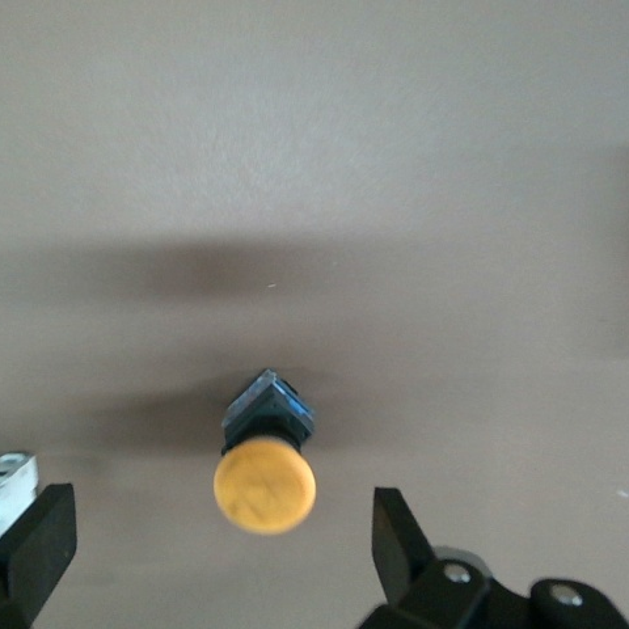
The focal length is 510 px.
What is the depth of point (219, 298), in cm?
25.4
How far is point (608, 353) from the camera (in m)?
0.270
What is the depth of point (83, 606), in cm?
28.5
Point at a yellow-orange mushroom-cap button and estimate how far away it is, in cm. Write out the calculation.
Pixel: (264, 481)
Opposite edges: (228, 451), (300, 522)
Apparent size = √((300 - 228)² + (522 - 451)²) = 101 px
True size ≈ 3.9 cm
Distance = focal length · true size / apparent size = 510 · 3.9 / 101 = 19.7 cm
